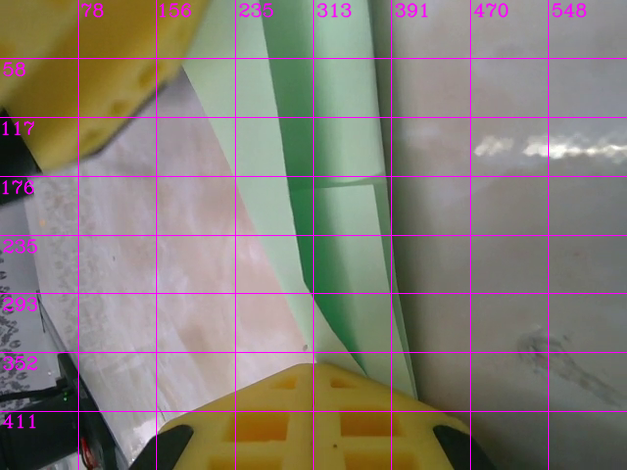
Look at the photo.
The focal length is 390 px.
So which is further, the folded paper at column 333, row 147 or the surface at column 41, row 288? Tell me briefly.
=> The surface at column 41, row 288.
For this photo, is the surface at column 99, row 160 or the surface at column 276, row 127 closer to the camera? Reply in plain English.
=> The surface at column 276, row 127, by the look of it.
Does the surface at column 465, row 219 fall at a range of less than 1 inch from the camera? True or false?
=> False.
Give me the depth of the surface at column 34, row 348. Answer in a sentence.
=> I'd say 24.7 inches.
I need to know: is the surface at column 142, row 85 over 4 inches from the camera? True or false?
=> False.
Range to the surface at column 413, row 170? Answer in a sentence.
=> I'd say 2.7 inches.
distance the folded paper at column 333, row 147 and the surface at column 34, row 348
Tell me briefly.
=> Straight line: 29.5 inches.
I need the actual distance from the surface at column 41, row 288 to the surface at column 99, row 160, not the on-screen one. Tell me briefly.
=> approx 16.6 inches
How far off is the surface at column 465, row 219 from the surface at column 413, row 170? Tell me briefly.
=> Roughly 0.5 inches.
